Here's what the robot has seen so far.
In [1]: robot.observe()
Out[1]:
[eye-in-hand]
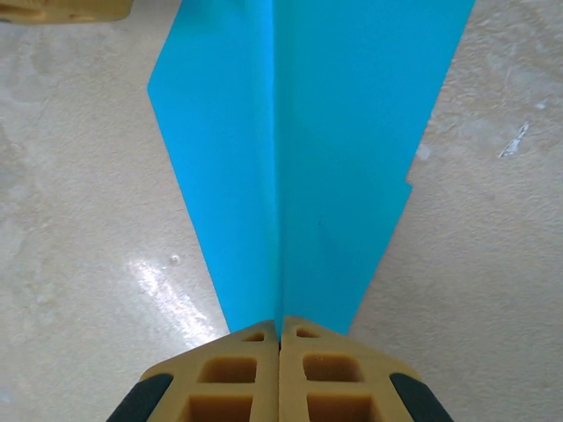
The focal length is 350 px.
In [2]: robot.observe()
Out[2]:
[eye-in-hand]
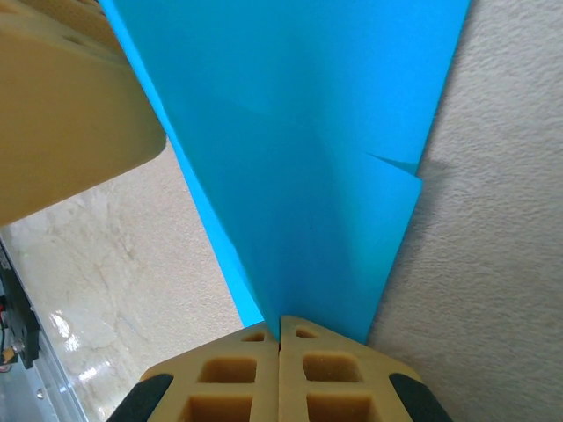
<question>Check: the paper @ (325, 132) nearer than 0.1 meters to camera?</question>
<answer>Yes.</answer>
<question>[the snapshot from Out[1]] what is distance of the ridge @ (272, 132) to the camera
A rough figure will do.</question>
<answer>Approximately 0.12 meters.</answer>
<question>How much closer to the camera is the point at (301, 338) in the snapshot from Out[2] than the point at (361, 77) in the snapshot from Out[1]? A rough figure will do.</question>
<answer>0.03 meters.</answer>
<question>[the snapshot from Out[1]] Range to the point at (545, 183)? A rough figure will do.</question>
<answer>Approximately 0.10 meters.</answer>
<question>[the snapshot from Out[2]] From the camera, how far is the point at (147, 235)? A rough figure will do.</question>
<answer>Approximately 0.14 meters.</answer>
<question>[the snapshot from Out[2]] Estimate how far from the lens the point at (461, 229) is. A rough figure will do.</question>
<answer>Approximately 0.06 meters.</answer>
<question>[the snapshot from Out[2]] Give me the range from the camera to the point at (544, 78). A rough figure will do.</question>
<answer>Approximately 0.05 meters.</answer>
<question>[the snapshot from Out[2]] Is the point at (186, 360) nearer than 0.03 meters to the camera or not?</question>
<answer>No.</answer>
